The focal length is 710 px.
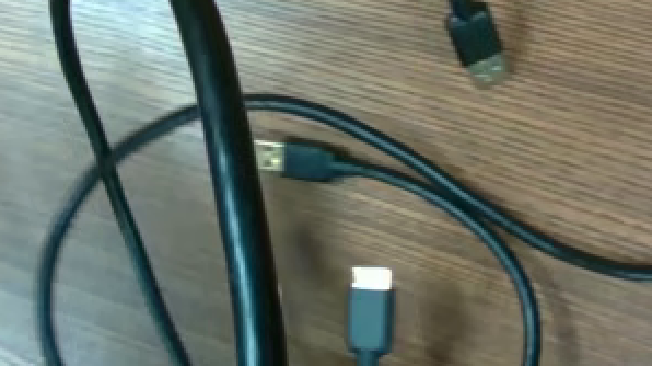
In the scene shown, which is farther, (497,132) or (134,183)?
(134,183)

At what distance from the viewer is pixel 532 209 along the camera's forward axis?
0.842ft

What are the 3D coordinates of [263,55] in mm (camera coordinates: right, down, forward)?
(-25, -49, 274)

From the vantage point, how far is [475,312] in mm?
264

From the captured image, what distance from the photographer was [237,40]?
276mm

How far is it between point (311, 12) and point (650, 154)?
0.421 ft

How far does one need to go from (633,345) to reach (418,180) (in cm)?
9.2

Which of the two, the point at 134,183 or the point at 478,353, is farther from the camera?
the point at 134,183

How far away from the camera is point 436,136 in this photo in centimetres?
26.2

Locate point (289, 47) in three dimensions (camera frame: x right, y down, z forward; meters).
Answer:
(-0.014, -0.052, 0.271)

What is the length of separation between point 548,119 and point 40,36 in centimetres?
20.8

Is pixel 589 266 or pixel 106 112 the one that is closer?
pixel 589 266

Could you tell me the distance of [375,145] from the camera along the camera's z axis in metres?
0.265

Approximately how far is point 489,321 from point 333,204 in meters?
0.071

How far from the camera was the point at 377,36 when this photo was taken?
26.4 centimetres

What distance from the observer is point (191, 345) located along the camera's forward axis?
11.44 inches

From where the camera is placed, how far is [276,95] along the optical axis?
0.273m

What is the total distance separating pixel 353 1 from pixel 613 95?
9.6cm

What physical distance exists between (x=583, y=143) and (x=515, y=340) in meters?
0.074

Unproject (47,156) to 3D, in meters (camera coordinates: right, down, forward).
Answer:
(-0.121, -0.011, 0.299)

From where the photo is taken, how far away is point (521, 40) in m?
0.253
